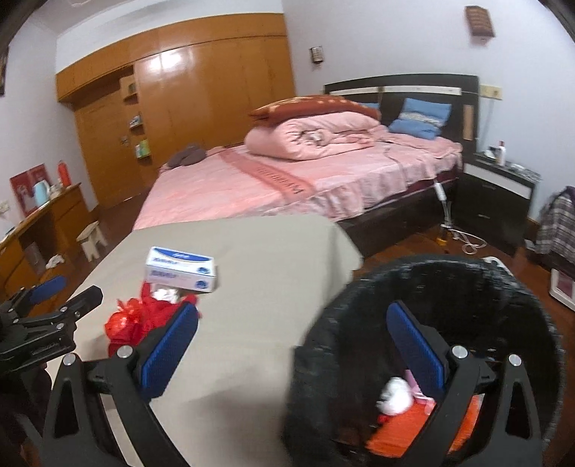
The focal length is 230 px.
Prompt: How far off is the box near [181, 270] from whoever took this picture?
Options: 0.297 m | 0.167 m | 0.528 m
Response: 0.297 m

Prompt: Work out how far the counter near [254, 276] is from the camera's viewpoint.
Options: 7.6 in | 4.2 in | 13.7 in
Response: 13.7 in

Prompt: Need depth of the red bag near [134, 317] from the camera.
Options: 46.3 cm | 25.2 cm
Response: 25.2 cm

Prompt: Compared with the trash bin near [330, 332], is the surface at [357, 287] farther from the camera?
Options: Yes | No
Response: Yes

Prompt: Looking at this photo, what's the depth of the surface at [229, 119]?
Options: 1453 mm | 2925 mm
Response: 2925 mm

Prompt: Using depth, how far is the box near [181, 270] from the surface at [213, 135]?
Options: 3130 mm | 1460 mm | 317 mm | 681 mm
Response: 3130 mm

